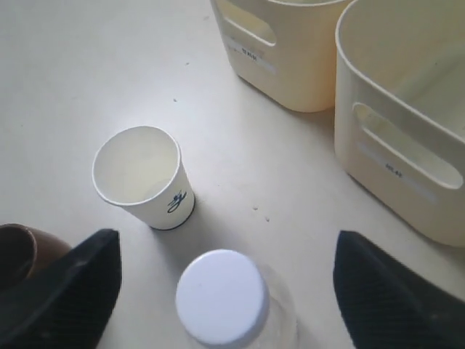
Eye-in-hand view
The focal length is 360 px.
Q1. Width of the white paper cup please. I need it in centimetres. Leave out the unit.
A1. 9.4

